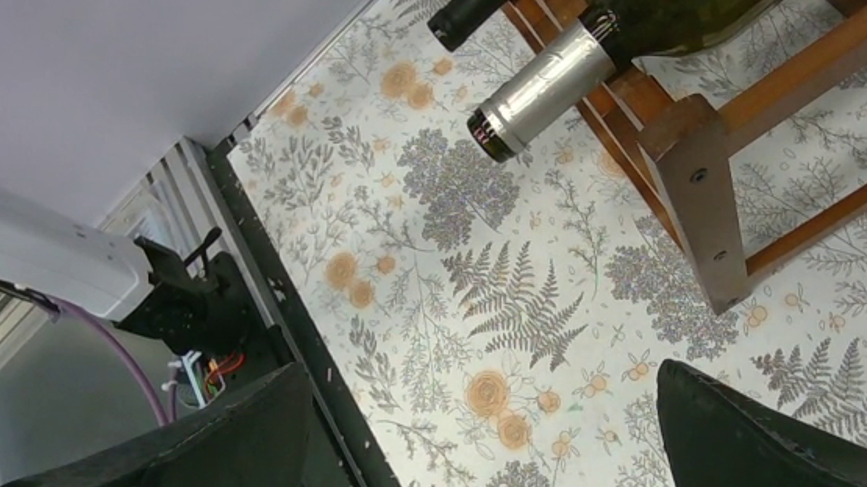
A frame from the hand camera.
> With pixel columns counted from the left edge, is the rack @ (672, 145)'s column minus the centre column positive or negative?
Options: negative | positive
positive
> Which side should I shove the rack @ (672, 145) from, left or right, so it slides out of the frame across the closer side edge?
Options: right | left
left
